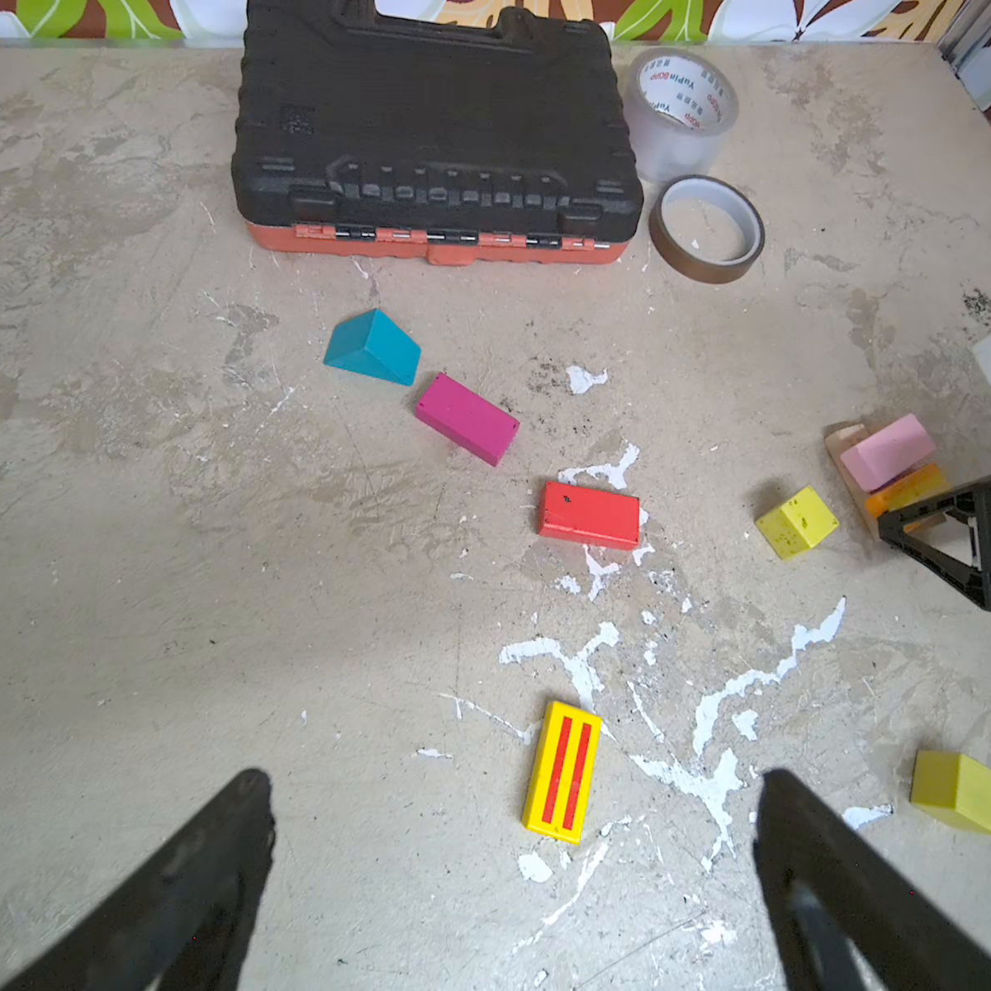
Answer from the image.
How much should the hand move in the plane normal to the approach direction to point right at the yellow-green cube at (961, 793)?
right: 24.3 centimeters, down: 18.4 centimeters
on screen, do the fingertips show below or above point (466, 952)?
above
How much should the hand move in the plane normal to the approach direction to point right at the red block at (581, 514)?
right: 4.4 centimeters, down: 7.5 centimeters
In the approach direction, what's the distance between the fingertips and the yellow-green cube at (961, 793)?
13.5 centimeters
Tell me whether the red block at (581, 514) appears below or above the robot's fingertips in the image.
above
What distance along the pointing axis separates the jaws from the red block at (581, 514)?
23.1 centimeters
